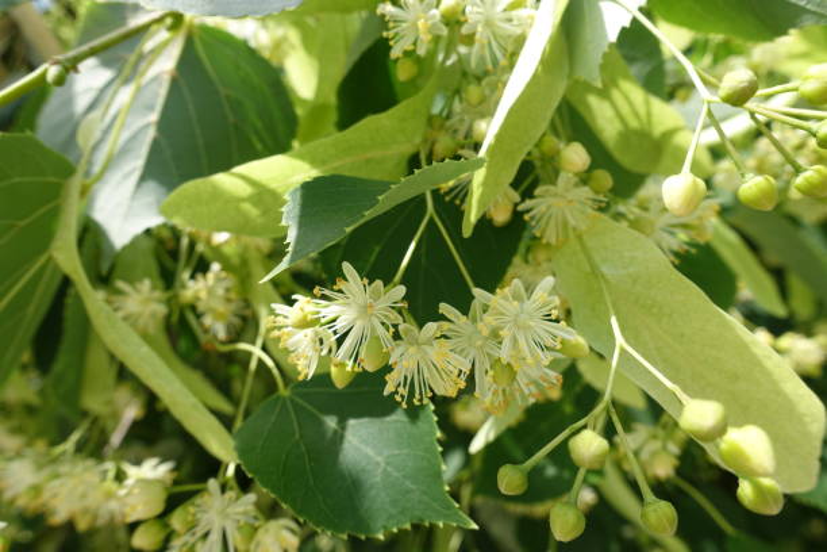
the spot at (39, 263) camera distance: 0.166 m
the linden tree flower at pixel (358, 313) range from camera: 0.125 m
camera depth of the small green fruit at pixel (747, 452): 0.106 m
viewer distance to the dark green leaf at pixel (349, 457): 0.137 m
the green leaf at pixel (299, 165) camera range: 0.133 m
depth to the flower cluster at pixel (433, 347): 0.124 m
